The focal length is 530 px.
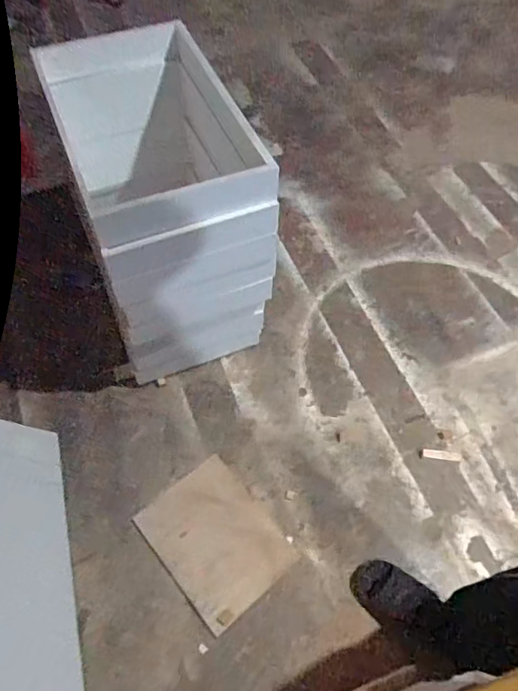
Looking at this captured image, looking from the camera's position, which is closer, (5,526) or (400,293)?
(5,526)

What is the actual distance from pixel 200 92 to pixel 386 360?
34.48 inches

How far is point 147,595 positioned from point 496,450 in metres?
0.919

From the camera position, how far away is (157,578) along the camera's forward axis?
1187 mm

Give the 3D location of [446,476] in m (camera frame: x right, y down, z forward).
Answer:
(0.466, 0.327, 1.316)

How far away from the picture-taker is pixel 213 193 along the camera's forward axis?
102.1 centimetres

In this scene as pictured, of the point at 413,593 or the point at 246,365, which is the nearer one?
the point at 413,593

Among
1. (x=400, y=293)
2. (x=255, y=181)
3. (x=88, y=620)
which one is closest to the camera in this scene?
(x=255, y=181)

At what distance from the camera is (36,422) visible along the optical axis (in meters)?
1.439

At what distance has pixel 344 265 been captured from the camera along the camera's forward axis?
67.69 inches

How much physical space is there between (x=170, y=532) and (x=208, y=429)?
0.926ft

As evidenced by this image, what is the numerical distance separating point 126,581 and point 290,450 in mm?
500

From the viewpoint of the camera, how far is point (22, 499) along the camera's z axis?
121.6 cm

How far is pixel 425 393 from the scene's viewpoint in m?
1.446

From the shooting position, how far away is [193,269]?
1191mm

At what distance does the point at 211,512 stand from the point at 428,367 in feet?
2.336

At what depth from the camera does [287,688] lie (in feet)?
3.582

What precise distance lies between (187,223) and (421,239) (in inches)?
38.20

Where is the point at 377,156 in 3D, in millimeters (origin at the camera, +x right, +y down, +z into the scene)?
(442, -707, 1970)

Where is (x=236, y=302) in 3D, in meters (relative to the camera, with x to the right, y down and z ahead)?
(-0.058, -0.108, 1.342)

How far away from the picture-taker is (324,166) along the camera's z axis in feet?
7.111

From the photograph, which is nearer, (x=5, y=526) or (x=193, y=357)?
(x=5, y=526)

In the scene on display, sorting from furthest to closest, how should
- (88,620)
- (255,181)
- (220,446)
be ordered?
(220,446) → (88,620) → (255,181)
